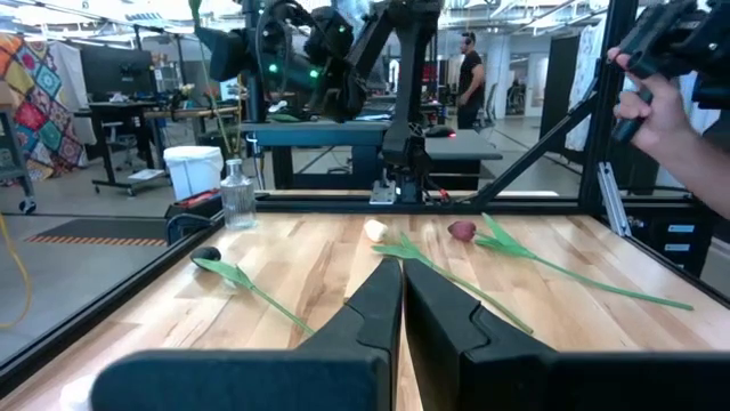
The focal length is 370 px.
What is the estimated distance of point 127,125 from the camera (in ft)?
14.293

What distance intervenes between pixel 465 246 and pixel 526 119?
4674mm

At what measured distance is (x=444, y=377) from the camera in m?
0.067

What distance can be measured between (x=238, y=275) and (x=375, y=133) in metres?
0.689

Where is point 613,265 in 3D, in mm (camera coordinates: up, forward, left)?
(-82, 533, -356)

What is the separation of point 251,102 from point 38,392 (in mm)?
972

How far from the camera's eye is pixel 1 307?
1.930 metres

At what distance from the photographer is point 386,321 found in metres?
0.067

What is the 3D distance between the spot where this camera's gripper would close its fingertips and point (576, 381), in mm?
75

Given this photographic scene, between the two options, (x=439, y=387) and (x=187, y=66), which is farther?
(x=187, y=66)

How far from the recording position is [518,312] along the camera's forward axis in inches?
16.89

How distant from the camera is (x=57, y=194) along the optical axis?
3.896m

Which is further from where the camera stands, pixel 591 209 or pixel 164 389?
pixel 591 209

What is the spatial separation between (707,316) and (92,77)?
4572 millimetres

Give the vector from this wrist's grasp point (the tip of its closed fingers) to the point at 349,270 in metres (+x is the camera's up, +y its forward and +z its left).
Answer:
(-0.069, 0.426, 0.037)

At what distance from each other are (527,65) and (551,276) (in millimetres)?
4731

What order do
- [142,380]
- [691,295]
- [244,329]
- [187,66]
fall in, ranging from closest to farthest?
[142,380], [244,329], [691,295], [187,66]

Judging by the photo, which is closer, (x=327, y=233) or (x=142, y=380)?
(x=142, y=380)

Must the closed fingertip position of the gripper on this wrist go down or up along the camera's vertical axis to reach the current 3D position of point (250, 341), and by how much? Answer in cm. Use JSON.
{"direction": "down", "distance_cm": 12.1}

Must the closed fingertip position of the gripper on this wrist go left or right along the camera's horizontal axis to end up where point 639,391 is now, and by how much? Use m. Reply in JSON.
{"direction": "right", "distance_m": 0.016}

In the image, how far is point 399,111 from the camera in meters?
0.723

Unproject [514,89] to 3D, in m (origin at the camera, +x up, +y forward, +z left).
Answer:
(1.495, 4.612, -1.839)

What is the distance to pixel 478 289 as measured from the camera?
0.481 m

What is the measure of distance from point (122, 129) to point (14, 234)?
1.960 m

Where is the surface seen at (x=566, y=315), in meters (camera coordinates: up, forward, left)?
(-0.122, 0.421, -0.227)

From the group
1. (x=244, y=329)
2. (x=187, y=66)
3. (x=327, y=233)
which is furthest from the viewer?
(x=187, y=66)

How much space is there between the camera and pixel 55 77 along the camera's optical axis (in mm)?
4724
